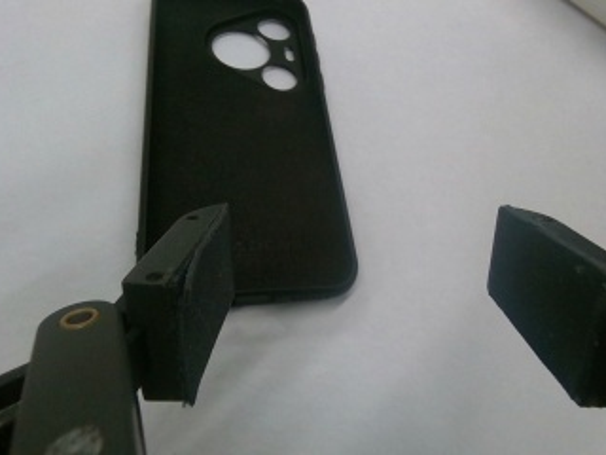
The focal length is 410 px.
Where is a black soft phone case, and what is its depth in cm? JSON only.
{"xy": [237, 141], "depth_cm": 18.1}
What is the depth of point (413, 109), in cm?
22.0
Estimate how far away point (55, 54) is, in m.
0.181
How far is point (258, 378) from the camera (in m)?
0.138
